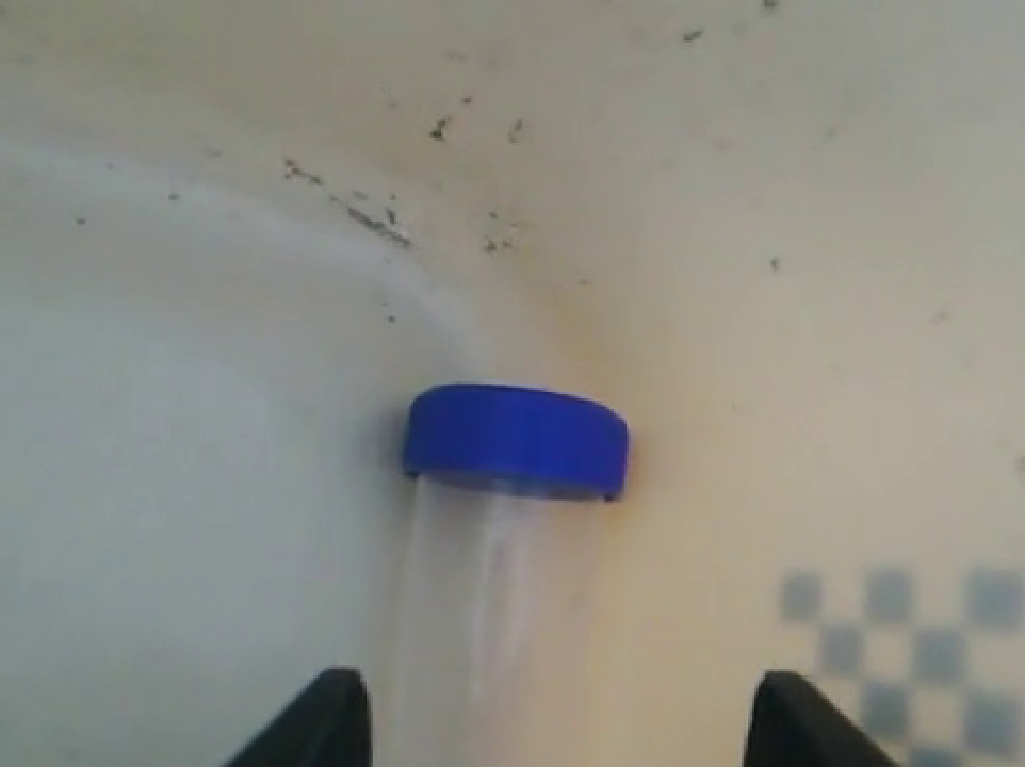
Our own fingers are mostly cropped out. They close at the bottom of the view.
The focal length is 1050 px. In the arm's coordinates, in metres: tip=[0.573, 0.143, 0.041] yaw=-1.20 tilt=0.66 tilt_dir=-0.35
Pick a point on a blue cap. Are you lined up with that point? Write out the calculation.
Blue cap: at (474, 446)
Going straight down, the gripper lands at: (440, 709)
Offset right in the image ≈ 0.000 m
Offset up in the image ≈ 0.038 m
Image right, in the arm's axes = (cos(yaw), sin(yaw)) = (cos(-1.20), sin(-1.20)) = (0.362, -0.932)
Image up, in the arm's axes = (-sin(yaw), cos(yaw)) = (0.932, 0.362)
Move = offset right × image right + offset up × image up = 0.000 × (0.362, -0.932) + 0.038 × (0.932, 0.362) = (0.035, 0.014) m
New position = tip + move = (0.573, 0.143) + (0.035, 0.014) = (0.608, 0.157) m
Distance to move = √(0.035² + 0.014²) = 0.038 m
Lined up (within 0.02 m)? 0.038 ≥ 0.02, so no
